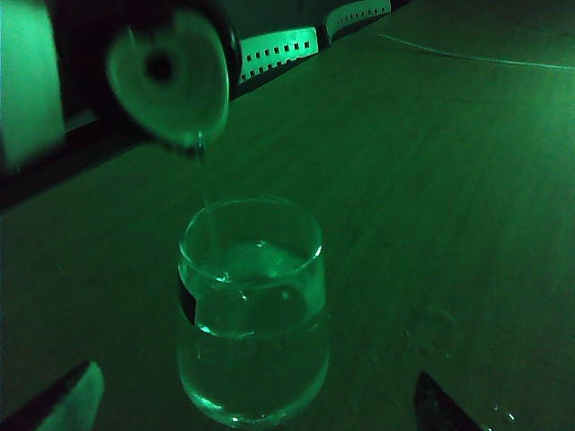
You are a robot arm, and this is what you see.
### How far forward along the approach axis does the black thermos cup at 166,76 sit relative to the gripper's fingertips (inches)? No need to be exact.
4 in

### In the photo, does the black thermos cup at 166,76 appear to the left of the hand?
yep

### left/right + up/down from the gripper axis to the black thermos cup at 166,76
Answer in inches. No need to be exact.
left: 2 in and up: 2 in

